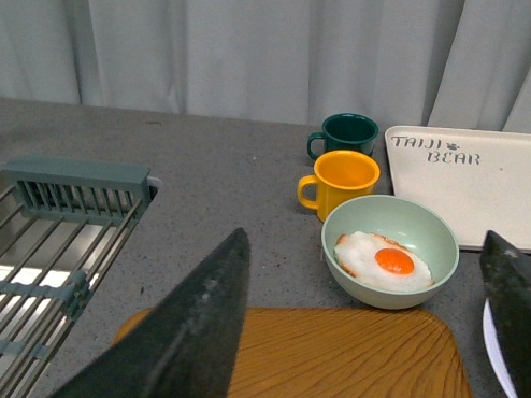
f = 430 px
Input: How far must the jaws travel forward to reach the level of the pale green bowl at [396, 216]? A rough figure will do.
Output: 31 centimeters
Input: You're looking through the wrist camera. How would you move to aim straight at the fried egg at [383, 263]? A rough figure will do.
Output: right by 5 centimeters and down by 24 centimeters
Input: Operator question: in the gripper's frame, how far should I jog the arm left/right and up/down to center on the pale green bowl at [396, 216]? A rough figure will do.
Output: right by 7 centimeters and down by 22 centimeters
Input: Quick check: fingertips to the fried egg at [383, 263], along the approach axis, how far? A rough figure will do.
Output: 25 centimeters
